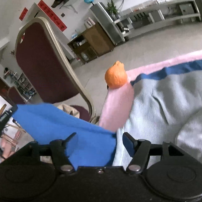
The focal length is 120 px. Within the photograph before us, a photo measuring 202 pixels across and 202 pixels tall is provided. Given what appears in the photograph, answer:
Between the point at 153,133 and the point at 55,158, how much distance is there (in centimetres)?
27.7

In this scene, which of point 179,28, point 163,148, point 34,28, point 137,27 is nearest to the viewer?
point 163,148

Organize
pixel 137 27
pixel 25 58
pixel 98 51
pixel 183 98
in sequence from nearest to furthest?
1. pixel 183 98
2. pixel 25 58
3. pixel 137 27
4. pixel 98 51

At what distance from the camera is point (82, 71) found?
90.57 inches

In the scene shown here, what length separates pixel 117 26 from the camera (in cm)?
179.1

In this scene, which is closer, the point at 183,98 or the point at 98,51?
the point at 183,98

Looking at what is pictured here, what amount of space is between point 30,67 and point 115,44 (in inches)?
77.41

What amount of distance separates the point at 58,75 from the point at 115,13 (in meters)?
1.966

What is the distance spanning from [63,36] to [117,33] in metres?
1.411

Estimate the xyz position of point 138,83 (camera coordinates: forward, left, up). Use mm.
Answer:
(406, -138, 67)

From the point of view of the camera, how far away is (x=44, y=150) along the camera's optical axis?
0.077m

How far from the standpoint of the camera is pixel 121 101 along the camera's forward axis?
1.437 feet

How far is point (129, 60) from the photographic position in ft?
4.834

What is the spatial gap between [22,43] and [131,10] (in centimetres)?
196.4

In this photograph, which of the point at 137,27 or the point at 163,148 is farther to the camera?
the point at 137,27

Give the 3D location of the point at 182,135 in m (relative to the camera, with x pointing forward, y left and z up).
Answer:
(0.222, -0.198, -0.081)

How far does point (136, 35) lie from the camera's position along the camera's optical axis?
1898mm

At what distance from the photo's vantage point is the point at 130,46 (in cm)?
177.3

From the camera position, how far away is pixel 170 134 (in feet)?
0.809

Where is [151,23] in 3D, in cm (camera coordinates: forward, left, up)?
(153.9, -87.3, 134.5)

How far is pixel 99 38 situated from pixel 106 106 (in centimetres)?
189.8

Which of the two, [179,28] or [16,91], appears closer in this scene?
[179,28]

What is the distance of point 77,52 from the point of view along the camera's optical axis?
7.634 ft
